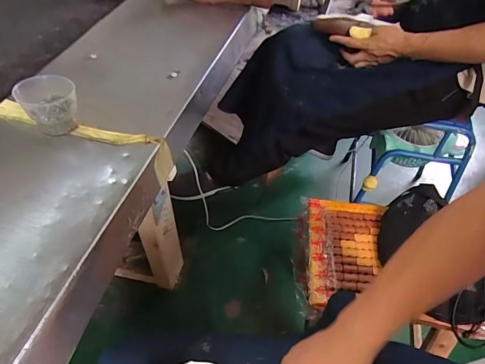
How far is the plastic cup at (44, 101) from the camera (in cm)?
44.1
